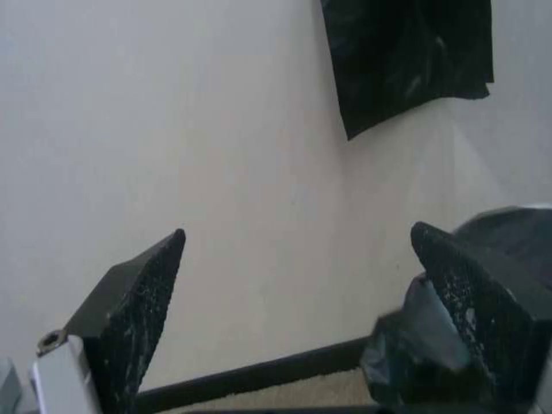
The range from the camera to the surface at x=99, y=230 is 596 mm.
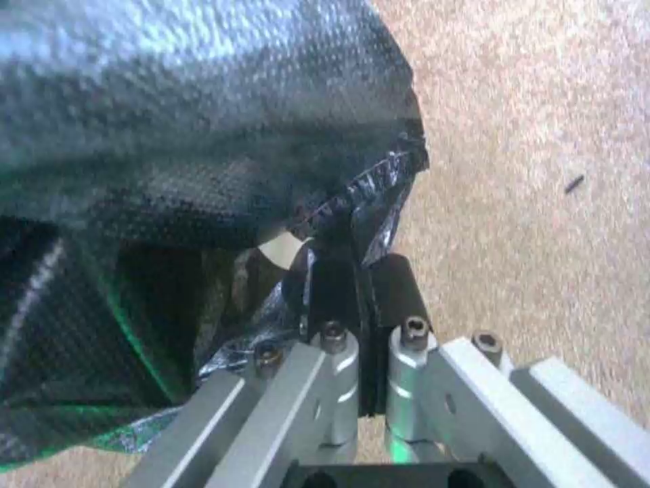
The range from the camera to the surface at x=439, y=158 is 322 mm.
